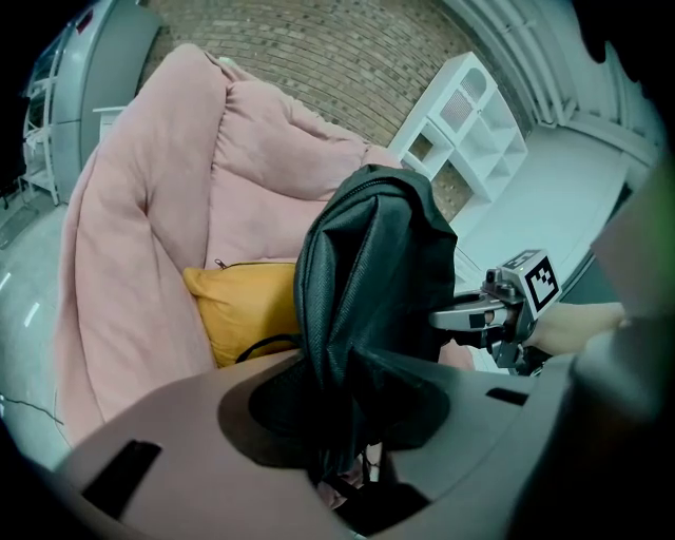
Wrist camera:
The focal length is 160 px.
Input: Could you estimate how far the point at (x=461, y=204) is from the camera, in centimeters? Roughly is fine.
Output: Around 130cm.
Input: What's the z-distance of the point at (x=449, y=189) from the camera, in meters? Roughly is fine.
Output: Around 1.22m.
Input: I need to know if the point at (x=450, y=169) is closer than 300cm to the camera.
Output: Yes.
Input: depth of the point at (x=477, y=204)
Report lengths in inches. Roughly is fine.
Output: Around 45in.
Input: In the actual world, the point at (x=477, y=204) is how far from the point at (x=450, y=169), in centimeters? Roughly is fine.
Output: Around 41cm.
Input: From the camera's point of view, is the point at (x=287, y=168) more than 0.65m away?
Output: No.
